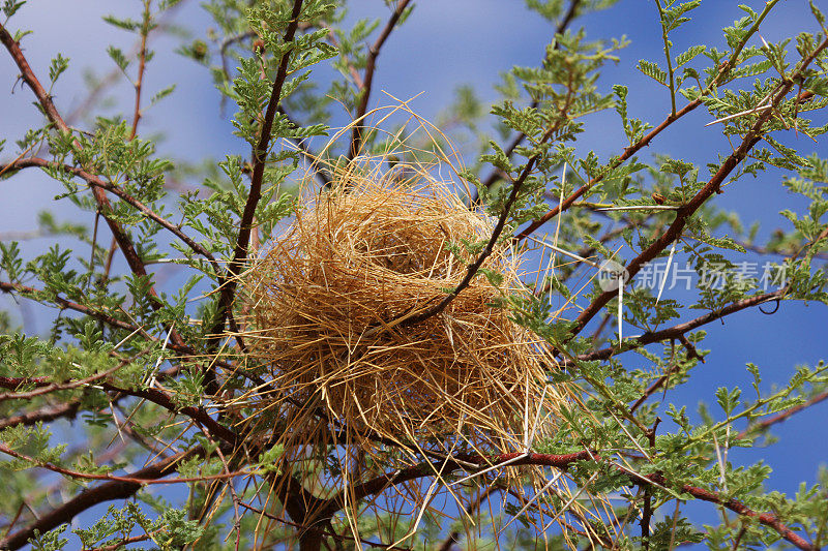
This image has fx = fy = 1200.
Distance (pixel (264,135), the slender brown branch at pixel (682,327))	273 mm
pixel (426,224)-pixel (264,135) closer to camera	pixel (264,135)
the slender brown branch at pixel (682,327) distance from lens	723 mm
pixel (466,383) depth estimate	724 mm
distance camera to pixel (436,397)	739 mm
